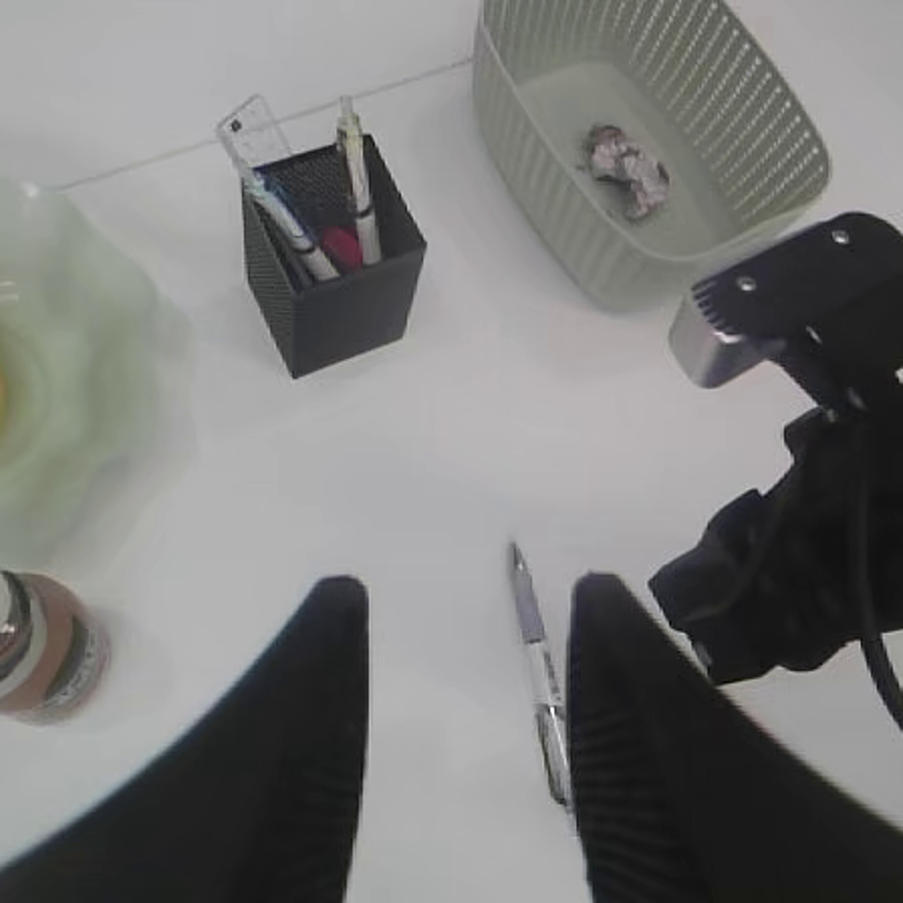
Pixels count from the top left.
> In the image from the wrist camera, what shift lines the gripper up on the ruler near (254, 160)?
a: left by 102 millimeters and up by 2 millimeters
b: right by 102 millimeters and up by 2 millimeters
a
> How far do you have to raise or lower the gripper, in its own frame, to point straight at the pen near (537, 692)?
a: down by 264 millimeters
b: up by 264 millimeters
a
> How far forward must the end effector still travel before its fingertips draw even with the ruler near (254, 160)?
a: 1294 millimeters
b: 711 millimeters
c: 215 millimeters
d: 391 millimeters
d
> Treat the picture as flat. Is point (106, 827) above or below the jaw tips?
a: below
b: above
a
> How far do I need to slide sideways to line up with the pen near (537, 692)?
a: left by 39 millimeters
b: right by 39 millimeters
b
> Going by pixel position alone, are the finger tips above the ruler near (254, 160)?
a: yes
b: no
b
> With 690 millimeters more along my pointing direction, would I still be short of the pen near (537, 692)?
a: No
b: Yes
a
